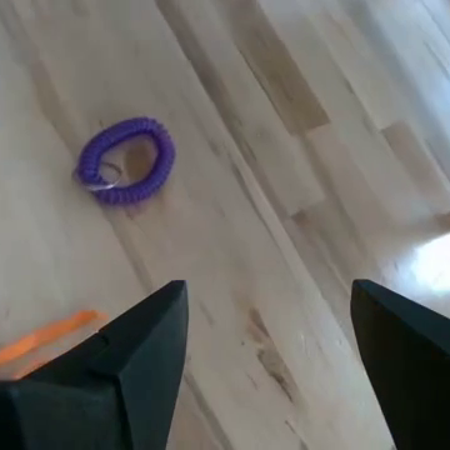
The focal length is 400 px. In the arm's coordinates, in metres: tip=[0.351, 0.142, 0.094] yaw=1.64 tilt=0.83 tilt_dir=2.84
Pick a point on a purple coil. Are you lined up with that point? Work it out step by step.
Purple coil: pixel (135, 126)
Spot straight below the gripper: (183, 338)
Error right in the picture: about -0.036 m
Error up in the picture: about 0.109 m
Picture right, in the arm's axes = (cos(yaw), sin(yaw)) = (cos(1.64), sin(1.64)) = (-0.069, 0.998)
Picture up, in the arm's axes = (-sin(yaw), cos(yaw)) = (-0.998, -0.069)
Move = error right * picture right + error up * picture up = -0.036 * (-0.069, 0.998) + 0.109 * (-0.998, -0.069) = (-0.106, -0.043) m
Target = tip + move = (0.351, 0.142) + (-0.106, -0.043) = (0.245, 0.099) m
Distance to move = sqrt((-0.106)^2 + (-0.043)^2) = 0.114 m
Lined up (within 0.02 m)? 0.114 >= 0.02, so no
